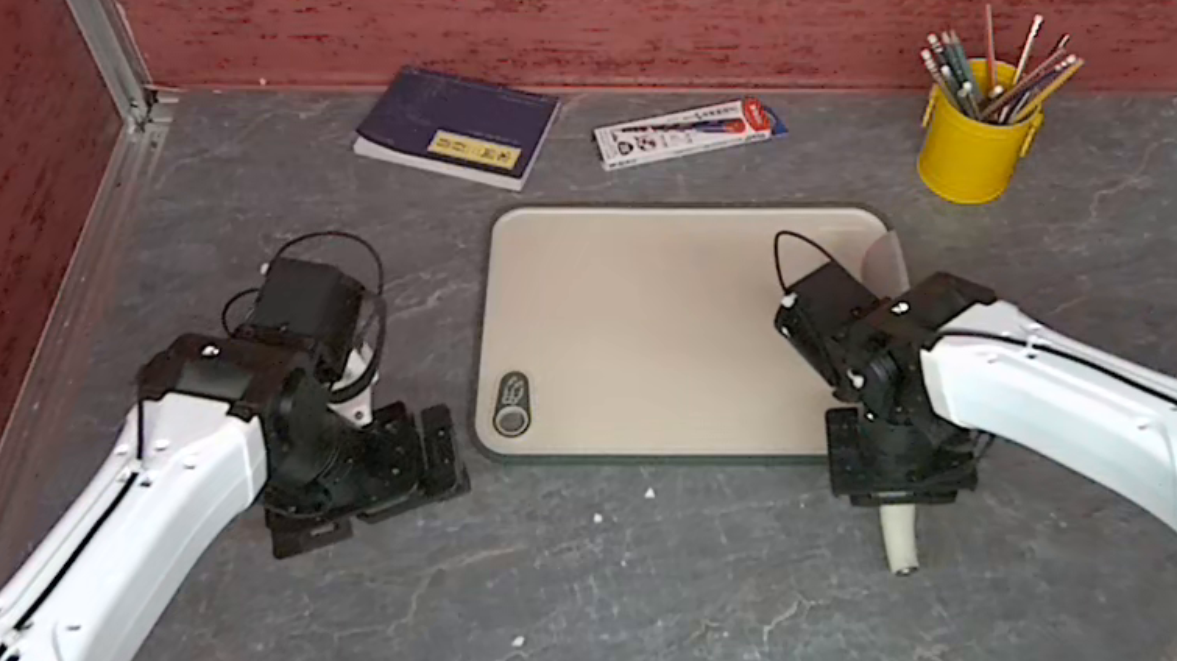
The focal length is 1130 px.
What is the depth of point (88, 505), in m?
0.508
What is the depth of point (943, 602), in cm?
89.0
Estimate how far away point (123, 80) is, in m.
1.230
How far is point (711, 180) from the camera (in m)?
1.164
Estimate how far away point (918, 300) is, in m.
0.680
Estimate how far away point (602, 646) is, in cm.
86.7
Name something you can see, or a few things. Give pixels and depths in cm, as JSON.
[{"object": "dark blue notebook", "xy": [463, 128], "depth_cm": 118.5}, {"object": "white red pen package", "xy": [621, 144], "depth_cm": 117.4}, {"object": "coloured pencils bunch", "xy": [992, 81], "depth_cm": 111.5}, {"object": "yellow metal cup", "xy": [956, 158], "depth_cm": 112.1}]
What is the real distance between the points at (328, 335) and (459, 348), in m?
0.341
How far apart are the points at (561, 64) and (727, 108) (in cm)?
19.1
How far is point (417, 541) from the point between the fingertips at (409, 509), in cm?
10.2
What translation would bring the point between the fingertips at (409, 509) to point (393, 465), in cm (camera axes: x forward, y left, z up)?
-8.8, -0.7, 5.3
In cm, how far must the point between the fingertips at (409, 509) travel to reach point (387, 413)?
10.9
